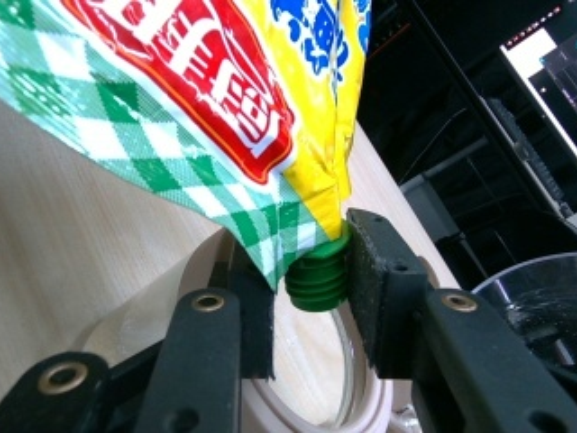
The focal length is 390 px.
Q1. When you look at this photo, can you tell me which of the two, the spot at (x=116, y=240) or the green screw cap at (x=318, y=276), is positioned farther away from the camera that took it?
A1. The spot at (x=116, y=240).

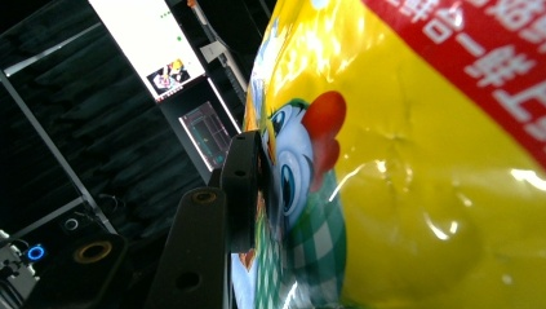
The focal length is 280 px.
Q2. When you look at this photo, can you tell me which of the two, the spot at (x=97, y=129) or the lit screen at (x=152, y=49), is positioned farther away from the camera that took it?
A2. The spot at (x=97, y=129).

